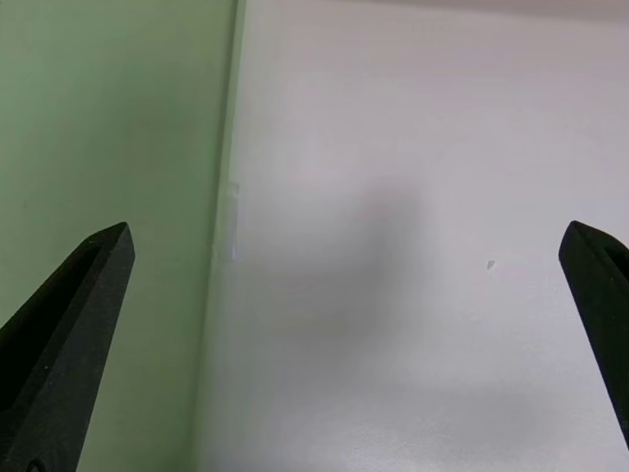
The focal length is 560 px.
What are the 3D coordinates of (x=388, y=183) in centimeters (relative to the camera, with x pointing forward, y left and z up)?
(22.6, -2.9, 2.1)

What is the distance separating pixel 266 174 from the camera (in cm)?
22.5

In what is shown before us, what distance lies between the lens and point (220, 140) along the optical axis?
0.740 feet

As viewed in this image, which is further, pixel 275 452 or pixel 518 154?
pixel 518 154

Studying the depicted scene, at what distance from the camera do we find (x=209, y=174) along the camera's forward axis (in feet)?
0.731

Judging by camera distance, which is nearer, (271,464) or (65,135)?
(271,464)

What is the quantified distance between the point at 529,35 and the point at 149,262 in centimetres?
18.2

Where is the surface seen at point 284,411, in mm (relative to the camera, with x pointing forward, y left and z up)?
(207, 11, -66)

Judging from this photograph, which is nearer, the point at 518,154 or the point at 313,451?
the point at 313,451

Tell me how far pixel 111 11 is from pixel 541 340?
0.218 meters

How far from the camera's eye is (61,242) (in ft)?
0.706

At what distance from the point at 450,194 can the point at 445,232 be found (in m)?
0.015

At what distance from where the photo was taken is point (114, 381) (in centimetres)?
20.6

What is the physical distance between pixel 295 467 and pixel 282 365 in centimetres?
3.8

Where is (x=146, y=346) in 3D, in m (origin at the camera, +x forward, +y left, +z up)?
(0.209, 0.064, -0.042)

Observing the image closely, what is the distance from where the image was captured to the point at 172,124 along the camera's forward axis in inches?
8.91

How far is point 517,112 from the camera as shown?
0.235 m

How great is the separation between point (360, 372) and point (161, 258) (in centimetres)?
8.8

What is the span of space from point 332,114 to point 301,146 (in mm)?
18

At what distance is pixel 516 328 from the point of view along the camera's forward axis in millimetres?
217

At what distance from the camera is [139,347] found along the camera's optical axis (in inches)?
8.21
